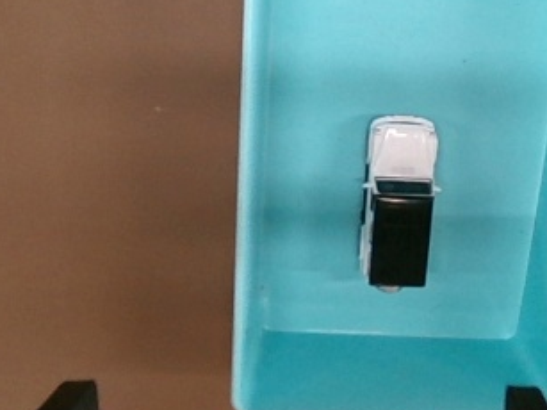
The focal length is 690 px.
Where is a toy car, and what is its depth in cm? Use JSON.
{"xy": [403, 141], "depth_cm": 49.6}
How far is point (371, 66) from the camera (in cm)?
51.8
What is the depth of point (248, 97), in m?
0.42
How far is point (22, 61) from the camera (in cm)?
50.2
